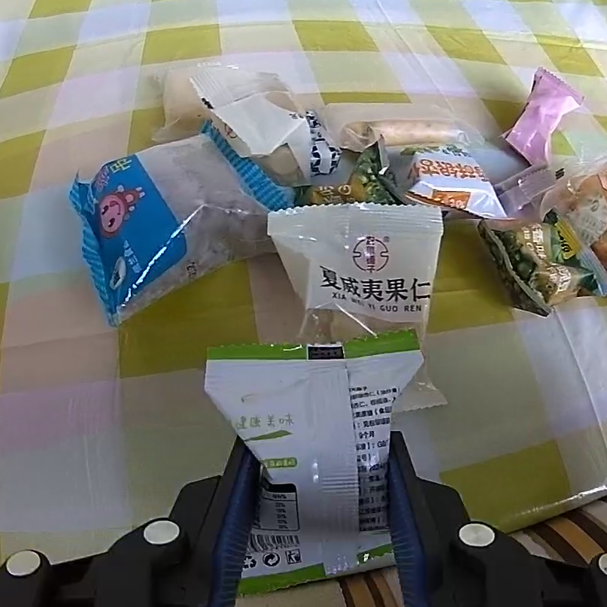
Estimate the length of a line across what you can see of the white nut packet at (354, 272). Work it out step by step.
Physical span ≈ 5.4 cm
Edge pixels: (288, 273), (436, 271)
Span in pixels = √((436 - 288)² + (273 - 271)²) = 148 px
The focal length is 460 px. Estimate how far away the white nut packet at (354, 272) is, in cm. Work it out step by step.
Depth = focal length · physical span / span in pixels = 460 · 5.4 / 148 = 16.8 cm
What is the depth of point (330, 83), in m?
0.26
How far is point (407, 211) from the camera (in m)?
0.17
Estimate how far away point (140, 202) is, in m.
0.15
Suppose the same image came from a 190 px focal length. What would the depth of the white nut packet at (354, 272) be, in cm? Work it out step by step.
Depth = focal length · physical span / span in pixels = 190 · 5.4 / 148 = 6.9 cm
